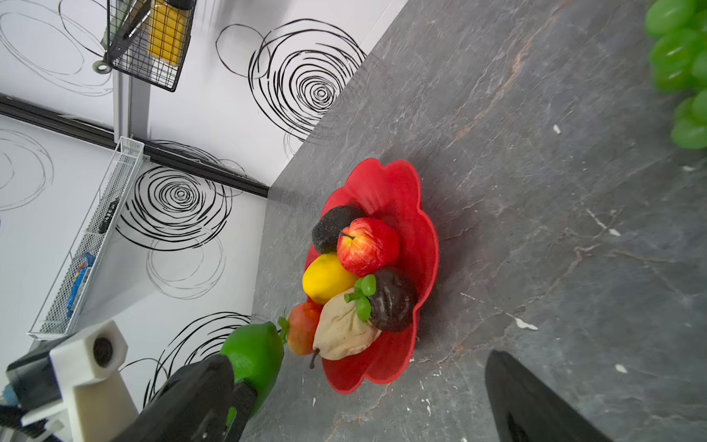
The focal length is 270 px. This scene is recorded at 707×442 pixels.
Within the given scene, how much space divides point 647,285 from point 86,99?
3.456ft

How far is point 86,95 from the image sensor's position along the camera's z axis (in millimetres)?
680

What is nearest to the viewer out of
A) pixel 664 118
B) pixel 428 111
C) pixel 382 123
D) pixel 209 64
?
pixel 664 118

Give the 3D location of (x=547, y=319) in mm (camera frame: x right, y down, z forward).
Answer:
(141, 67, 198)

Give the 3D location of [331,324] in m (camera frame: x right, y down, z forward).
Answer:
(-0.023, 0.103, 0.295)

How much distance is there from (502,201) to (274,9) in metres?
0.560

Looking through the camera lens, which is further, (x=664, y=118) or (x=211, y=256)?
(x=211, y=256)

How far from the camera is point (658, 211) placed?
16.4cm

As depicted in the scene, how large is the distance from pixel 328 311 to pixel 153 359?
613 mm

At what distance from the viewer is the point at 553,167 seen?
217 millimetres

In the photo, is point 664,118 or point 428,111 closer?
point 664,118

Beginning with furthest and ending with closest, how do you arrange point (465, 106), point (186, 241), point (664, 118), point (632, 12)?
point (186, 241) > point (465, 106) > point (632, 12) > point (664, 118)

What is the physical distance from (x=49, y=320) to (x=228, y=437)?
0.603 m

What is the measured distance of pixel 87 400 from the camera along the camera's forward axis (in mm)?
182

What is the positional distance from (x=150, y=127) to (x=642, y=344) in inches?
40.94

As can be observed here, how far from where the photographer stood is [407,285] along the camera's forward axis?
271 millimetres

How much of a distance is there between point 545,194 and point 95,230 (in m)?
0.847

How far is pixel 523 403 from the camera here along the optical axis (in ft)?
0.247

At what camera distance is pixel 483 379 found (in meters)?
0.226

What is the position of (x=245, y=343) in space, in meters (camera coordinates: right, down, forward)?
(-0.079, 0.083, 0.204)

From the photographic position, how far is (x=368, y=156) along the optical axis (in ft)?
1.503

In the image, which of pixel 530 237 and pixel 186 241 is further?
pixel 186 241

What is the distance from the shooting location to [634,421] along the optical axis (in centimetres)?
15.4
